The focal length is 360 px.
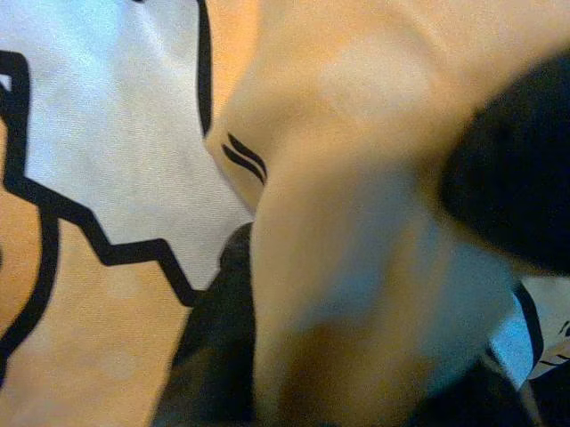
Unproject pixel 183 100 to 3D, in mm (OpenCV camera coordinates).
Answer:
(-33, -36, 114)

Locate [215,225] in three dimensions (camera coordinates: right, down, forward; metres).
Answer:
(-0.023, 0.003, 0.115)

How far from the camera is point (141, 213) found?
0.362ft

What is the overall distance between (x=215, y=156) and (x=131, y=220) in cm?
3.2

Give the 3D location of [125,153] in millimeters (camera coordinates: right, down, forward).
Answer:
(-49, -19, 109)

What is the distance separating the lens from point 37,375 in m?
0.113

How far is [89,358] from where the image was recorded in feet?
0.371

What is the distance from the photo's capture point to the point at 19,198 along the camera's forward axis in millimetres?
105

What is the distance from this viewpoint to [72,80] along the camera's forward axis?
0.346 ft

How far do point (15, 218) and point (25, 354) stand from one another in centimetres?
4.2

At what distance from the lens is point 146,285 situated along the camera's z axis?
11.3 centimetres

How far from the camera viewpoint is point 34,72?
0.103m

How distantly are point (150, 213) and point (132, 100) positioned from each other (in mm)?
34

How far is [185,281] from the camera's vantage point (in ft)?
0.377

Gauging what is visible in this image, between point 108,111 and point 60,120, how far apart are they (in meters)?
0.013

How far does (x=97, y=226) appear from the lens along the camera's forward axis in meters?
0.110

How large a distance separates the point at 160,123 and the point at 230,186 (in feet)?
0.094

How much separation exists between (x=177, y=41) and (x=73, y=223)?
6.6cm
